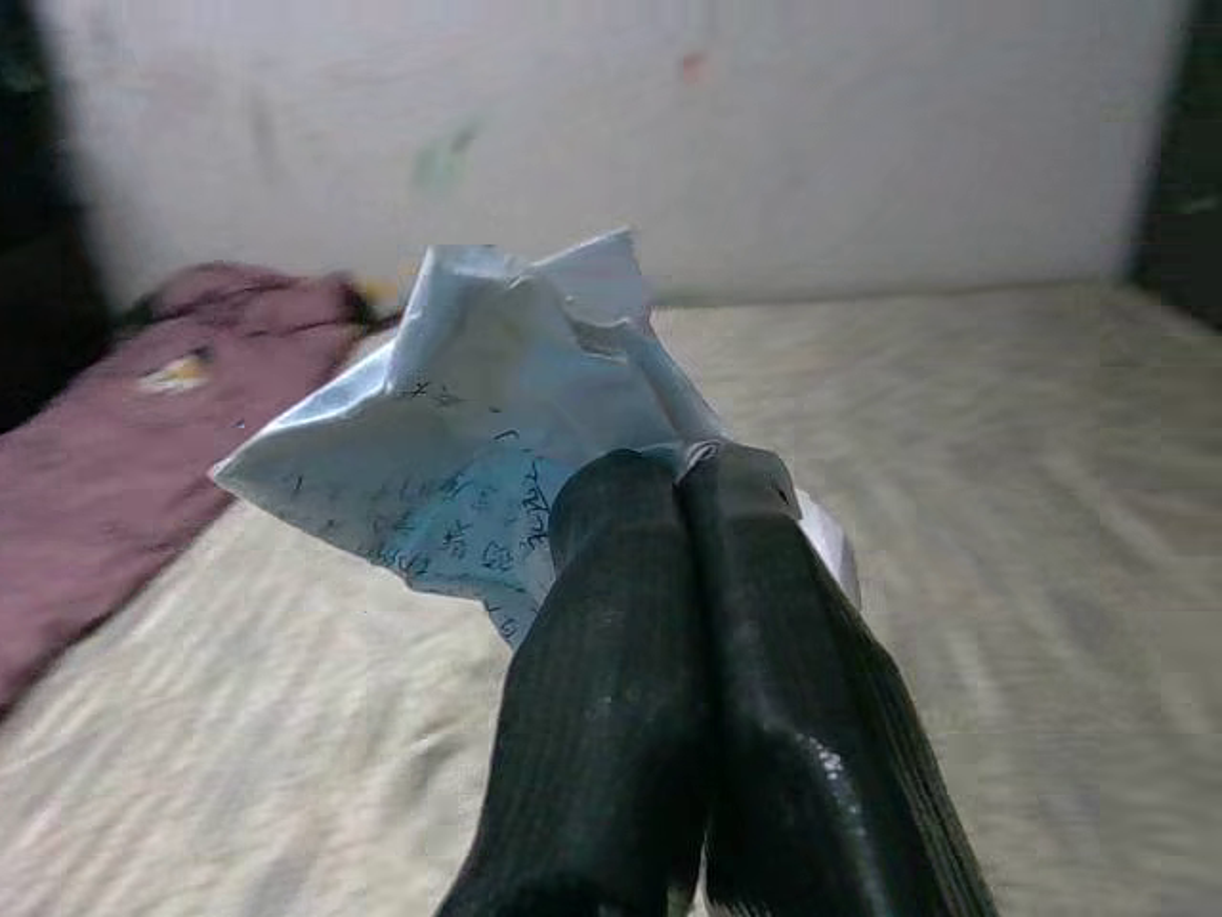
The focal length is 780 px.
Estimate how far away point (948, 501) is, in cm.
77.5
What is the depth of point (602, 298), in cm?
11.0
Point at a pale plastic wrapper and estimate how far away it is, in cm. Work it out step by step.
Position in the image: (426, 463)
Edge pixels: (367, 559), (643, 278)
Span in the image = √((643 − 367)² + (559 − 278)²) = 394 px
True span ≈ 5.9 cm
Depth = focal length × true span ÷ span in the image = 780 × 5.9 ÷ 394 = 11.7 cm
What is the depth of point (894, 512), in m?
0.766
